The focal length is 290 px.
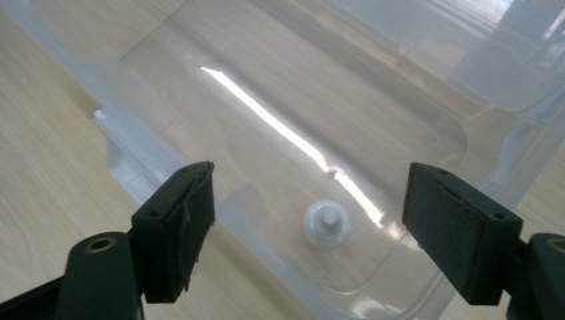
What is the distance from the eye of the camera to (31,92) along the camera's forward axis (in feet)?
0.949

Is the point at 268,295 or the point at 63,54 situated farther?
the point at 63,54

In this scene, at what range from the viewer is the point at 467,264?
0.071 meters

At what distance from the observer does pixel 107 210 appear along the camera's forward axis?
24.7cm

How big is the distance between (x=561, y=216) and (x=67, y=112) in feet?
1.428

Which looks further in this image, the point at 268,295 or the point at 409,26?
the point at 409,26

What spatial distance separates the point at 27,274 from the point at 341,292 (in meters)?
0.254

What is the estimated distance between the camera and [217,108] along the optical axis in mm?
267

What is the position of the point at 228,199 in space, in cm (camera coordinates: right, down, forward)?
(-4.5, 3.3, 24.2)

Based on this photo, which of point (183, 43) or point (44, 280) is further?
point (183, 43)

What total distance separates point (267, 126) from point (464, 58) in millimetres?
191

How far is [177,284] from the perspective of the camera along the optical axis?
0.234ft

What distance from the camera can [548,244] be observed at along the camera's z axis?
0.062 m

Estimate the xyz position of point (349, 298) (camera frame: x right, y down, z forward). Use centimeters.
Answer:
(5.0, 10.2, 21.4)

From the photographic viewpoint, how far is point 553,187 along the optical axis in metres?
0.226

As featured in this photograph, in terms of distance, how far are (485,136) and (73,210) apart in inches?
14.06

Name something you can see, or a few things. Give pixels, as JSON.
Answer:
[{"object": "clear plastic bin", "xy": [280, 100]}]

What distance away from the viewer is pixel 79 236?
24.2 centimetres
